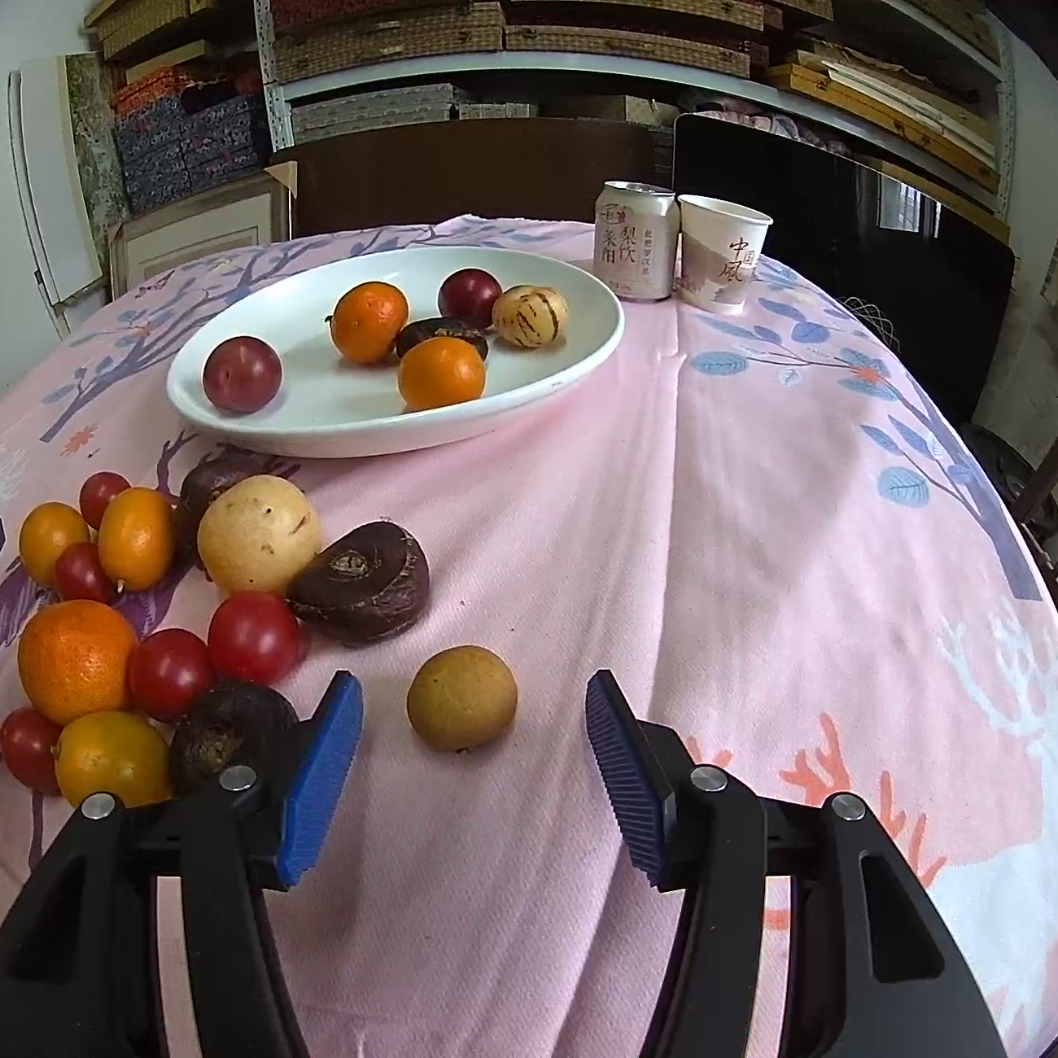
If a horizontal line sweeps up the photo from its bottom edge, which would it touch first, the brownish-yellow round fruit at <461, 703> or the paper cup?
the brownish-yellow round fruit
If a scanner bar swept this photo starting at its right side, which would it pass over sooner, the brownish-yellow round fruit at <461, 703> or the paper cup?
the paper cup
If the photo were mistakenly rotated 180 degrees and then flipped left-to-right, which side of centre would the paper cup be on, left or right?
right
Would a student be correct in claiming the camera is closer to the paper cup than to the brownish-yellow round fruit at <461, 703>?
no
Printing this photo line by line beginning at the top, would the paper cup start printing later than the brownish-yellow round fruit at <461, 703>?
no
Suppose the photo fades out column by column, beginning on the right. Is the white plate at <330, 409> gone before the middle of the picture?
no
